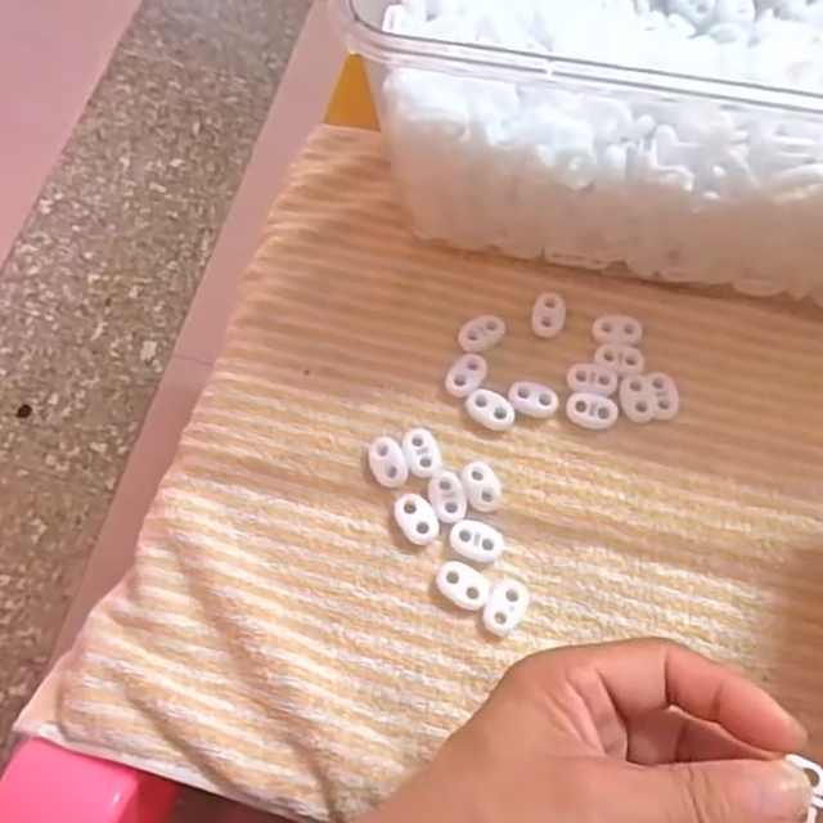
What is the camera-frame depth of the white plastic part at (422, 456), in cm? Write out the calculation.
Edge pixels: (423, 428), (423, 478)
Physical size parallel to the image plane ≈ 2.2 cm
Size in the image = 478 - 428 = 50 px
Focal length ≈ 770 px
Depth = focal length * physical size / size in the image = 770 * 2.2 / 50 = 33.9 cm
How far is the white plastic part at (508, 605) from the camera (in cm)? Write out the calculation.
Edge pixels: (518, 581), (493, 635)
Physical size parallel to the image plane ≈ 2.4 cm
Size in the image = sqrt((518 - 493)^2 + (635 - 581)^2) = 60 px
Depth = focal length * physical size / size in the image = 770 * 2.4 / 60 = 30.8 cm
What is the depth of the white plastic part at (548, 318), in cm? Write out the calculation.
Edge pixels: (548, 292), (548, 338)
Physical size parallel to the image plane ≈ 2.2 cm
Size in the image = 338 - 292 = 46 px
Depth = focal length * physical size / size in the image = 770 * 2.2 / 46 = 36.8 cm
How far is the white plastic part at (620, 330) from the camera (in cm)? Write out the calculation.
Edge pixels: (592, 327), (642, 331)
Physical size parallel to the image plane ≈ 2.3 cm
Size in the image = sqrt((642 - 592)^2 + (331 - 327)^2) = 50 px
Depth = focal length * physical size / size in the image = 770 * 2.3 / 50 = 35.4 cm
